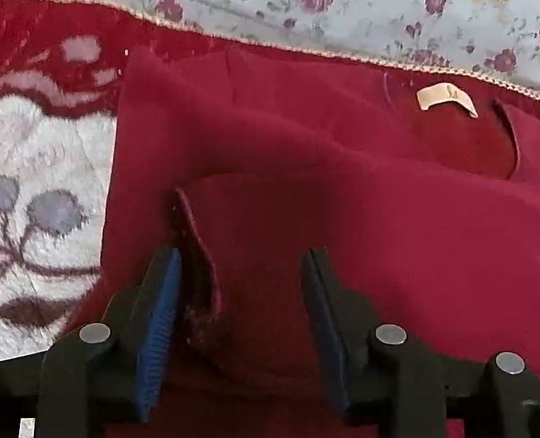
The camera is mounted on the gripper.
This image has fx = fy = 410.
beige label pixel = x=443, y=92
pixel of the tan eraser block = not visible
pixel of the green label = no green label in view
